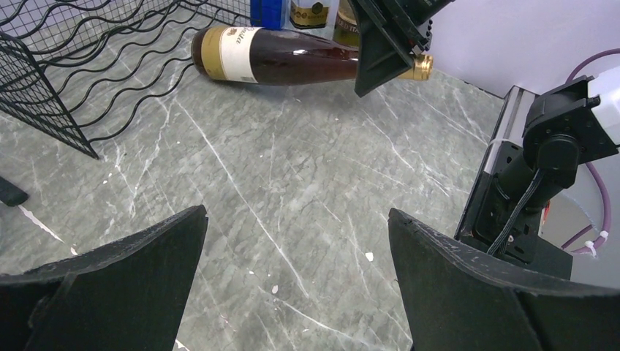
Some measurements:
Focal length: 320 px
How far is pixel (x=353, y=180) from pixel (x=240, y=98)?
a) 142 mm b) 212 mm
b

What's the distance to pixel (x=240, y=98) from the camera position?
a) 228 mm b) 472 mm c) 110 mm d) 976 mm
b

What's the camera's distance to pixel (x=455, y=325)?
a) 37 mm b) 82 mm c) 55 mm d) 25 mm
b

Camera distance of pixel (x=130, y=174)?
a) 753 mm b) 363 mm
b

